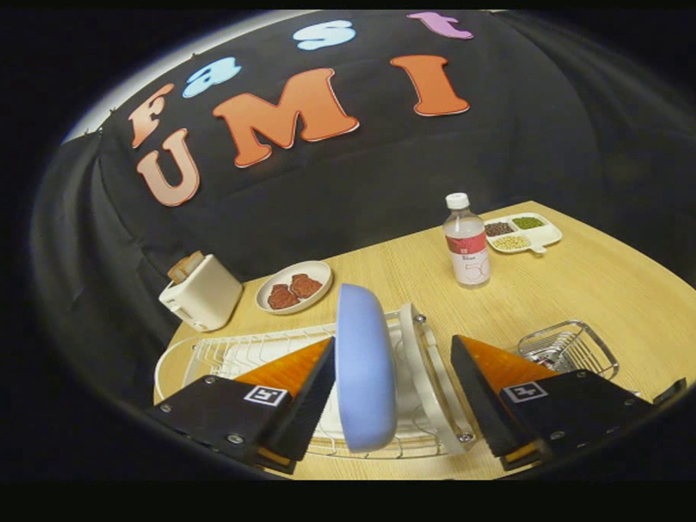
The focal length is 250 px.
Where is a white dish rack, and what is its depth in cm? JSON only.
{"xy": [233, 353], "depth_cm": 37.3}
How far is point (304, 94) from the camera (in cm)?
44.6
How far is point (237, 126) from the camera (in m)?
0.460
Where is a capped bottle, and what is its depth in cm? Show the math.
Position in the image: (466, 242)
Endpoints: (446, 245), (486, 234)
Size in pixels = sqrt((486 - 446)**2 + (245 - 234)**2) = 41 px
True size ~ 5.9 cm
Distance from the camera = focal length * true size / size in pixels = 250 * 5.9 / 41 = 36.0 cm
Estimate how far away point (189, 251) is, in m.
0.621
